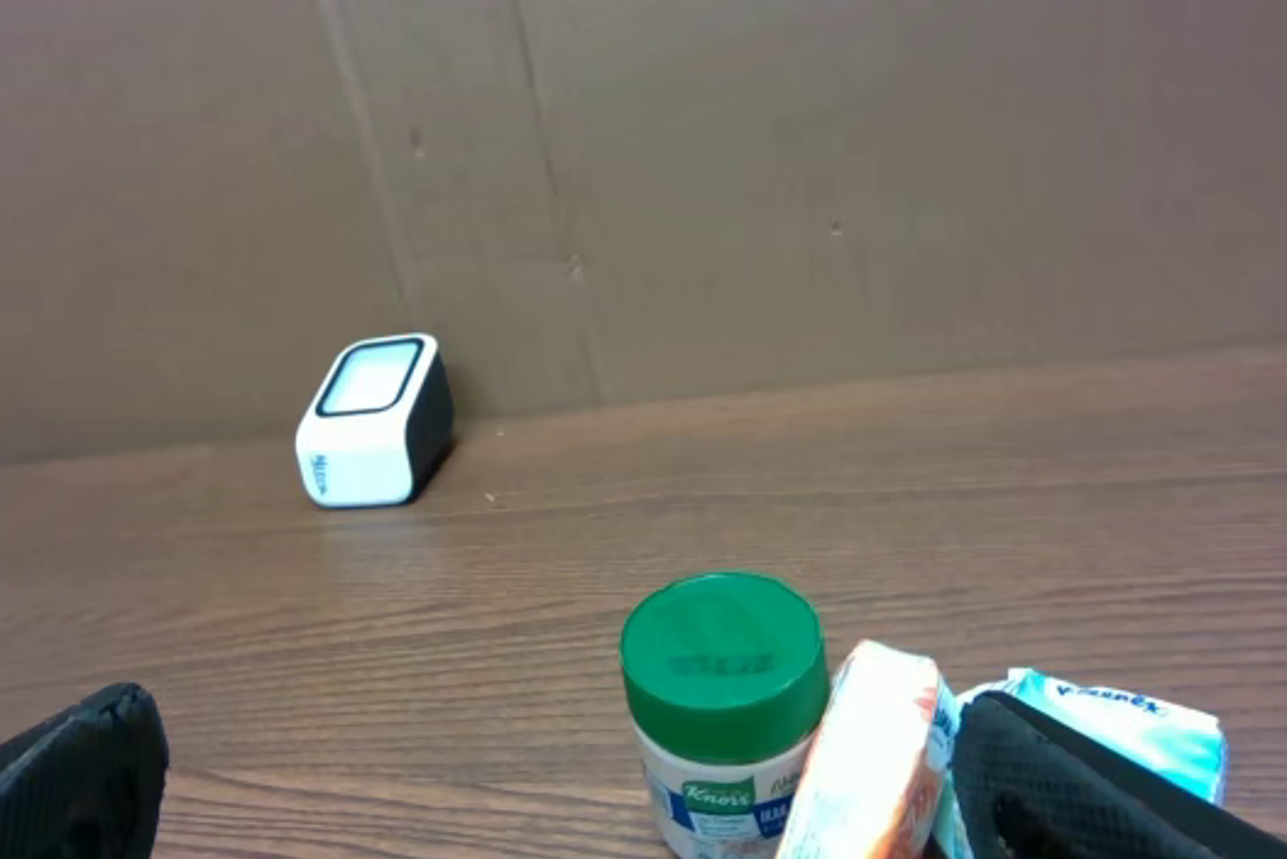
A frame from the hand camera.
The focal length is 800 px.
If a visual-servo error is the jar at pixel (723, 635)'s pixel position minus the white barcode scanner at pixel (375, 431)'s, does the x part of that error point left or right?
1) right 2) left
1
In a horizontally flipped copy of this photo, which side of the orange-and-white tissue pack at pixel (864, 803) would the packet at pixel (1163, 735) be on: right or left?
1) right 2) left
2
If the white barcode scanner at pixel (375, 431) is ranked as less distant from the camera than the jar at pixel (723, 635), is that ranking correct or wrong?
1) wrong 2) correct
1
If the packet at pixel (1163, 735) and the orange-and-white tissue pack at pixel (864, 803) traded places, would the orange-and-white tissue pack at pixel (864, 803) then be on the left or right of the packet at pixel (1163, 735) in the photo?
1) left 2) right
2
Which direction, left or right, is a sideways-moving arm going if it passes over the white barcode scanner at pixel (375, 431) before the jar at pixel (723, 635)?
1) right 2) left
1
